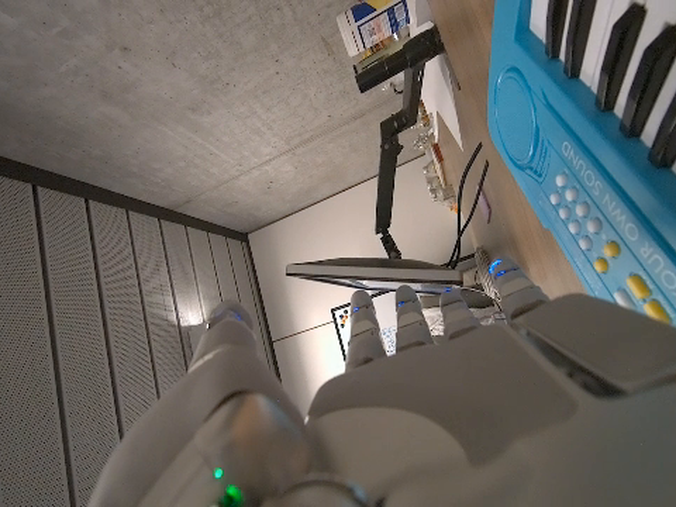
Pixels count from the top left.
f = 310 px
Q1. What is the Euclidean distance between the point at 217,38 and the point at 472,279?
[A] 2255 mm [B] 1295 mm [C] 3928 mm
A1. B

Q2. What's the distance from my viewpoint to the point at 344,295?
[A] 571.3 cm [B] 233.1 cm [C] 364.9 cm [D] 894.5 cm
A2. B

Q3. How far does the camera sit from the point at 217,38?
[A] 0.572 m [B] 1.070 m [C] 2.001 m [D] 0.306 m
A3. B

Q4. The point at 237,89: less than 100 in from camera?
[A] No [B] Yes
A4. B

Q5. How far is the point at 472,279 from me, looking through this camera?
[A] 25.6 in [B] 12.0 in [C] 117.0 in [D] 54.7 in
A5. D

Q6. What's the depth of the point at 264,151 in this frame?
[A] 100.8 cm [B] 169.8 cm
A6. B

